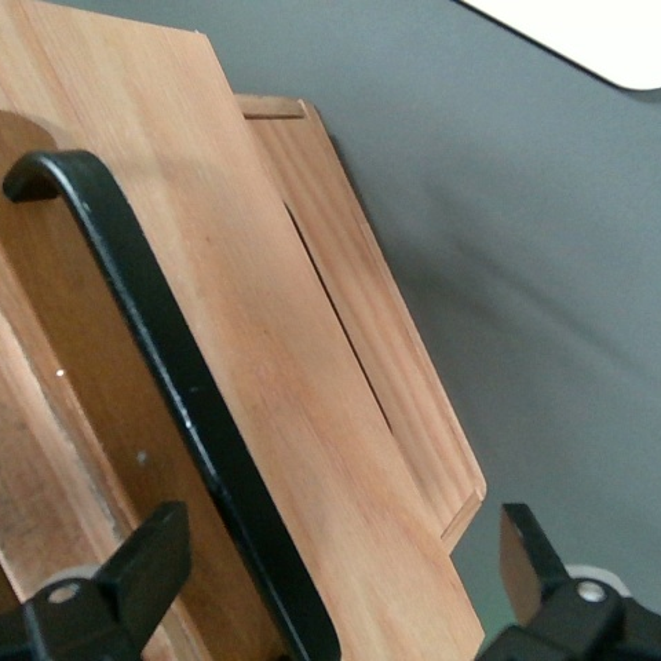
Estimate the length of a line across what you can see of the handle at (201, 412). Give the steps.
Real span ~ 14.1 cm
Opposite edges: (37, 151), (328, 613)
Span in pixels = sqrt((328 - 37)**2 + (613 - 151)**2) = 546 px
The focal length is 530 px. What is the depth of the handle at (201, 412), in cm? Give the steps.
Distance = focal length * real span / span in pixels = 530 * 14.1 / 546 = 13.7 cm
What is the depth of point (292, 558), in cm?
14.2
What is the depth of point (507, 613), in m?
0.471
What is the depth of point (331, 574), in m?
0.188
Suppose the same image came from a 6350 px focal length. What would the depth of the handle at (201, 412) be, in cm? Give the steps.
Distance = focal length * real span / span in pixels = 6350 * 14.1 / 546 = 164.0 cm
